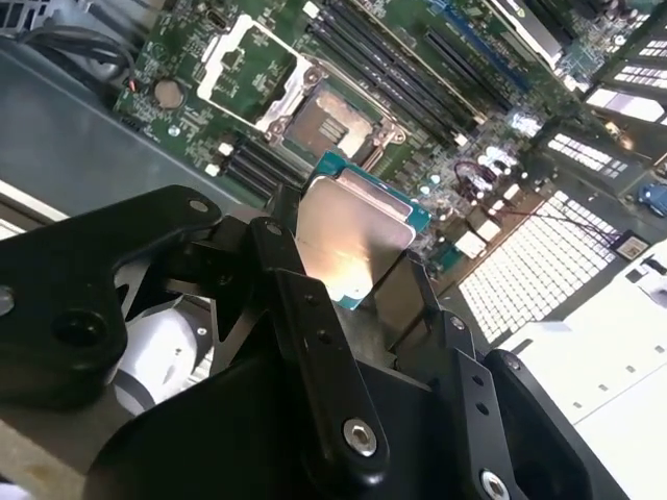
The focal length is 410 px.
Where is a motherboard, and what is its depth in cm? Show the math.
Pixel: (409, 88)
Opposite edges: (116, 106), (585, 106)
Span in the image = 585 - 116 = 469 px
Actual span ≈ 33.1 cm
Distance = focal length · actual span / span in the image = 410 · 33.1 / 469 = 28.9 cm
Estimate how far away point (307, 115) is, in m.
0.32
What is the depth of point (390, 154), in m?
0.34
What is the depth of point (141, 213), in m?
0.09
